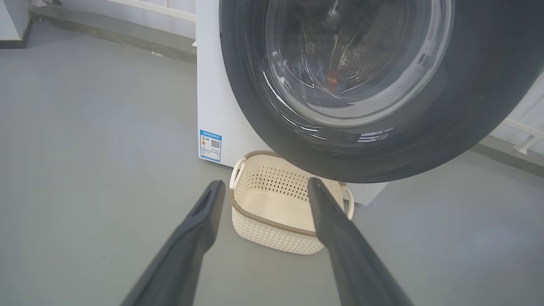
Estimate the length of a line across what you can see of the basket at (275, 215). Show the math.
Physical size ≈ 24.1 cm
Edges: (267, 152), (280, 250)
Size in the image = √((280 − 267)² + (250 − 152)²) = 99 px
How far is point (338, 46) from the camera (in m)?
0.414
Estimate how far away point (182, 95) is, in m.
0.879
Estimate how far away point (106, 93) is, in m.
0.767
